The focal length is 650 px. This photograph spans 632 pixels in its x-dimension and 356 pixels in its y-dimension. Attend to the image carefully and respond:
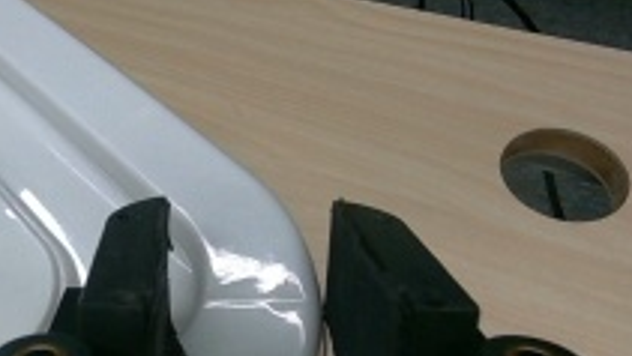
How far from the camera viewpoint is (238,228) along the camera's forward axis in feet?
0.371

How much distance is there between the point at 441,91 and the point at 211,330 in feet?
0.811

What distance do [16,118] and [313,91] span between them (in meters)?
0.184

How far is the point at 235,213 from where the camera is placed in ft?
0.380

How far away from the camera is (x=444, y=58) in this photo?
0.338m

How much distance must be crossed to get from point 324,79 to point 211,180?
0.691 ft

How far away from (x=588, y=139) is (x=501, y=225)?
63 millimetres

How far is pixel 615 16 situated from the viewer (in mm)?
1369

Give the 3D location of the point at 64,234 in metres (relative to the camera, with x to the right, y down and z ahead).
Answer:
(-0.053, 0.012, 0.131)

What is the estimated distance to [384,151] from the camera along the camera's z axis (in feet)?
0.983

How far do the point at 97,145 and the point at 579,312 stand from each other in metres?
0.192

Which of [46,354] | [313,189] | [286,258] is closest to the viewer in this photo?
[46,354]

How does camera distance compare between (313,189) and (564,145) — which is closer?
(313,189)

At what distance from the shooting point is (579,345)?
0.247m

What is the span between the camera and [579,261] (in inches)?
10.59

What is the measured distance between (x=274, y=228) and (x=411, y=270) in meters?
0.036

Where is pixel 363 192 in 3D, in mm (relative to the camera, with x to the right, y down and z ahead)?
(19, 7, 285)

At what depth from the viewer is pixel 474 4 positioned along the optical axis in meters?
1.381

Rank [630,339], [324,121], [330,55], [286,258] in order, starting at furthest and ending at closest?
[330,55]
[324,121]
[630,339]
[286,258]

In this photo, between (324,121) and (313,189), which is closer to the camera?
(313,189)

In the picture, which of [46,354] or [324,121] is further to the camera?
[324,121]

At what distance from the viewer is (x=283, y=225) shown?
0.373 feet

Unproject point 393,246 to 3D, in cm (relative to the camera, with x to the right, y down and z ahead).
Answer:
(1.0, 0.9, 9.0)
